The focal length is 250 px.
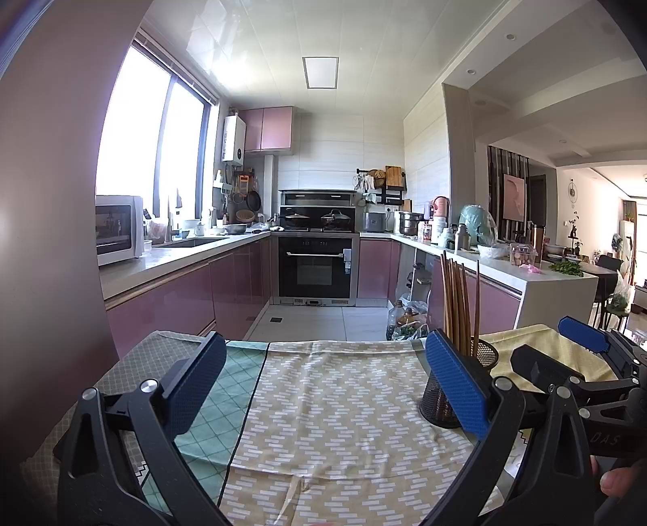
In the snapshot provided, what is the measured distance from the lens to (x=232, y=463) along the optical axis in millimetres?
182

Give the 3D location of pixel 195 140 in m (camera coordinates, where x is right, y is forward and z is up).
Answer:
(-1.297, 2.020, 1.217)

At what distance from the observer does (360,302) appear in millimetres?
2647

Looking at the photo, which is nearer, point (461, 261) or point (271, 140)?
point (461, 261)

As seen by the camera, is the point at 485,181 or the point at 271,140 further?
the point at 485,181

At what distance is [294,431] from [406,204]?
2909mm

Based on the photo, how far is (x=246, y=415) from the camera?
0.265m

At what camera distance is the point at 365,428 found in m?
0.253

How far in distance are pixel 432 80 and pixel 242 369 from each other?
255.4cm

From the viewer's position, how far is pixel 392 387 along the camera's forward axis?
332 millimetres

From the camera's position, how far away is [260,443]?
22.0cm

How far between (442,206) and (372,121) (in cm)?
172.6

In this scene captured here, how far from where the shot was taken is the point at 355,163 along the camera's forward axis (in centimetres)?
290.4

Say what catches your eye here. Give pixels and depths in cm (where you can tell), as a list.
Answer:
- black mesh holder (441,405)
- wooden chopsticks (457,308): 30.2 cm
- table (324,425): 25.9 cm
- black oven (316,267): 257.6 cm

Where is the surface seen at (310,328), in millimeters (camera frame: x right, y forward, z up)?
(-131, 2126, -575)

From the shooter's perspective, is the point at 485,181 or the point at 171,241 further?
the point at 485,181

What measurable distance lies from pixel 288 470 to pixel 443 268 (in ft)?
1.050

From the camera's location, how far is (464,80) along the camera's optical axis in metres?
1.427
